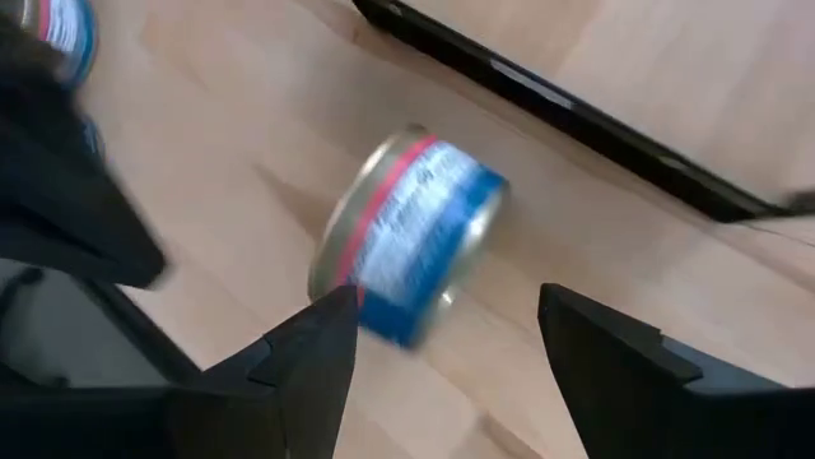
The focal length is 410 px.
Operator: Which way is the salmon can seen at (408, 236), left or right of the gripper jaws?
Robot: Left, no doubt.
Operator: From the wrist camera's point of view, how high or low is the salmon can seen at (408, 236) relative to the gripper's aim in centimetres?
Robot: Shift 0.8 cm up to line up.
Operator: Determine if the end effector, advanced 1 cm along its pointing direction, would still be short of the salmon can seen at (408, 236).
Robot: yes
